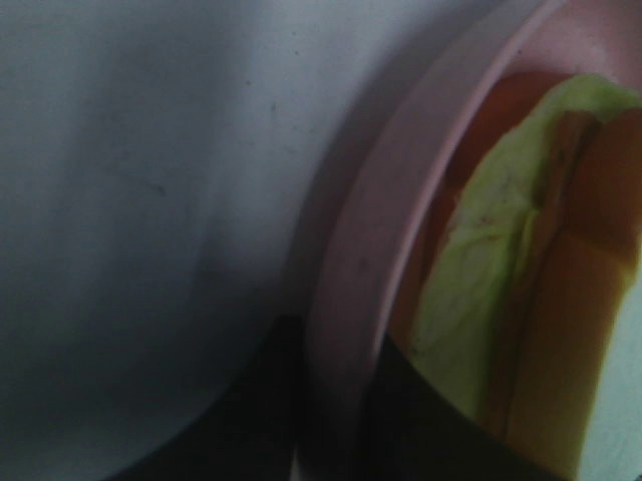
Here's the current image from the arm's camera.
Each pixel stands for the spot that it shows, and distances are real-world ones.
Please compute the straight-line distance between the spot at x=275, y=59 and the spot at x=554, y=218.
Approximately 0.076 m
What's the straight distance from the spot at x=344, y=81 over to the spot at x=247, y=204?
Approximately 0.039 m
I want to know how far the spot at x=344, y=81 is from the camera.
Approximately 0.121 m
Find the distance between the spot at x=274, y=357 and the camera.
Approximately 0.094 m
